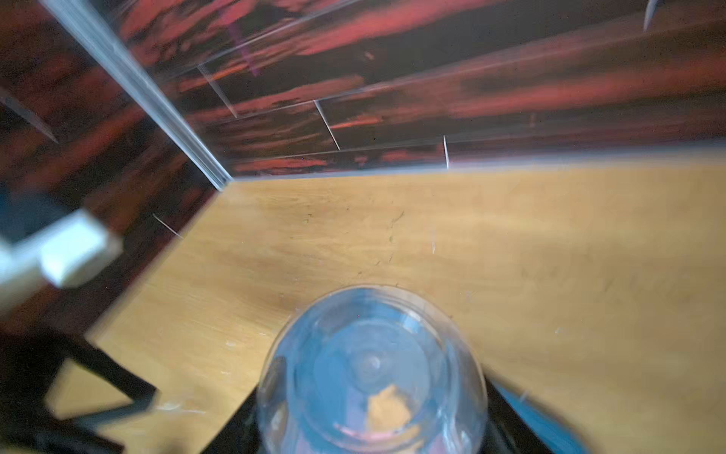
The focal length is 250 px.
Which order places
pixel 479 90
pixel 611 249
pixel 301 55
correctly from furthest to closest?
1. pixel 301 55
2. pixel 479 90
3. pixel 611 249

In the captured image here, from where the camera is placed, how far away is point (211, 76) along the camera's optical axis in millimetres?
522

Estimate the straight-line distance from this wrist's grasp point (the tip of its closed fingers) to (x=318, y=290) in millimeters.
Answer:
311

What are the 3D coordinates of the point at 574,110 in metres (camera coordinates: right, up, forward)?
(0.288, 0.149, 0.352)

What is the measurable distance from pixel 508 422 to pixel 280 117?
0.59 meters

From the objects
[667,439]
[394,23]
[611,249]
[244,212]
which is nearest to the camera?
[667,439]

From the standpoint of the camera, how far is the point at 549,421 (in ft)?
0.71

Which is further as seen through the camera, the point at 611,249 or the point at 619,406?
the point at 611,249

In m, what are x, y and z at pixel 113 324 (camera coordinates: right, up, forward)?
(-0.522, -0.189, 0.520)

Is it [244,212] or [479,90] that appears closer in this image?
[479,90]

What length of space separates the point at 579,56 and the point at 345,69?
316 mm

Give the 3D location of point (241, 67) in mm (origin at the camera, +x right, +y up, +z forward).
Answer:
(-241, 279, 483)

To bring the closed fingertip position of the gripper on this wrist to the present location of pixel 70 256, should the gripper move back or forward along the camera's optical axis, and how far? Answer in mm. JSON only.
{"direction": "forward", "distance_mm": 52}

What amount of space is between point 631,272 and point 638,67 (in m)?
0.23

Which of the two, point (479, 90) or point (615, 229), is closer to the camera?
point (615, 229)

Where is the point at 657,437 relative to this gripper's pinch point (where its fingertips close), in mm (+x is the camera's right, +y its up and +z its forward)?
(221, -101, 98)

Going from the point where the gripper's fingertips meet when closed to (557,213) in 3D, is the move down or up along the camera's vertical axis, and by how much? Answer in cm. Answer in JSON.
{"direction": "up", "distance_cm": 6.4}

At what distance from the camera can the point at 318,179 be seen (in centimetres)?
59.3

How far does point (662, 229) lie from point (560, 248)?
101 mm

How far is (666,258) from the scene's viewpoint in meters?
0.26

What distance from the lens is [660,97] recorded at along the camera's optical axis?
1.022 ft

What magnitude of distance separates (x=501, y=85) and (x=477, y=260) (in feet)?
0.77

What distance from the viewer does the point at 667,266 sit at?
25.9 centimetres

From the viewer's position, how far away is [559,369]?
23.8cm

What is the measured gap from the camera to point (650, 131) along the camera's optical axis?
340 mm

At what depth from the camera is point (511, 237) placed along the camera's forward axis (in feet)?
1.11

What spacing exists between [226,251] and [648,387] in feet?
2.08
